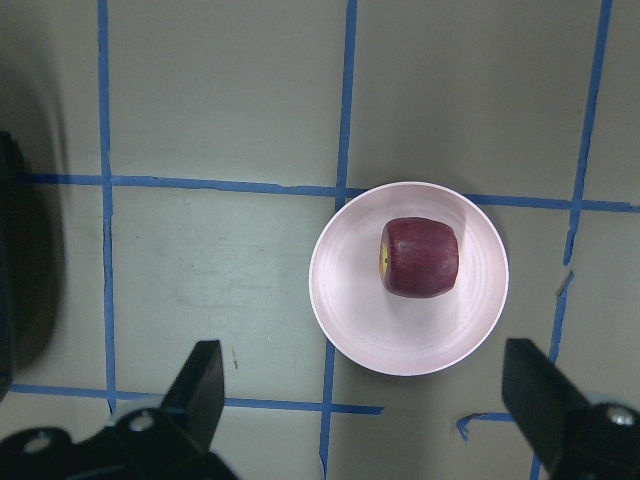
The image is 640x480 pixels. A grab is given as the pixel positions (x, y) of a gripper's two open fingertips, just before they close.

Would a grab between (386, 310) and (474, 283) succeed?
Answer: No

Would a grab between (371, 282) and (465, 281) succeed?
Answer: Yes

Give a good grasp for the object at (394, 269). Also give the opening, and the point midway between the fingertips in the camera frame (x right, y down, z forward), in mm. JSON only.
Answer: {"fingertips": [[373, 256], [464, 256]], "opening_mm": 83, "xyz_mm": [83, 16, 428]}

